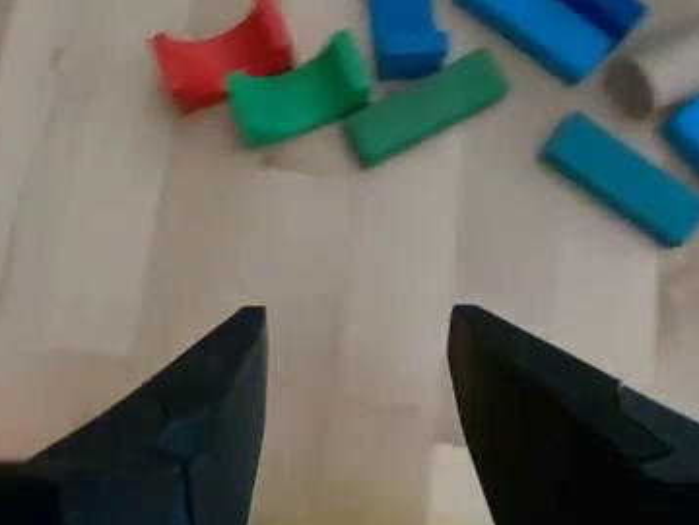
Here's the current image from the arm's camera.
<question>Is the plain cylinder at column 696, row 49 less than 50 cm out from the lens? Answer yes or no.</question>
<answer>Yes.</answer>
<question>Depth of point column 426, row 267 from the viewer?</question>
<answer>30 cm.</answer>
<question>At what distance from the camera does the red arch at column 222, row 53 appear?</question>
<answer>29 cm.</answer>
